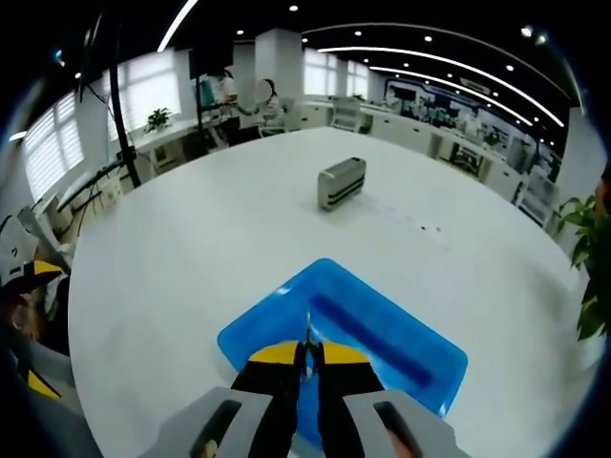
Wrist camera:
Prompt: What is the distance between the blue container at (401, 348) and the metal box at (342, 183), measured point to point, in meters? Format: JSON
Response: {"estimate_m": 0.256}

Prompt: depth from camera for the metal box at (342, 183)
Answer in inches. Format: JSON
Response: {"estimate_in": 12.5}

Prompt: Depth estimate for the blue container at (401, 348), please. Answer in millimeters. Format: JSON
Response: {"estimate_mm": 156}

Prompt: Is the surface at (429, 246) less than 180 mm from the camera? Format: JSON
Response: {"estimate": false}

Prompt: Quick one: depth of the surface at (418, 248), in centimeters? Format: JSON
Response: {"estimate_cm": 27.6}

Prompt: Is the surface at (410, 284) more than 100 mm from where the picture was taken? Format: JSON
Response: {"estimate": true}

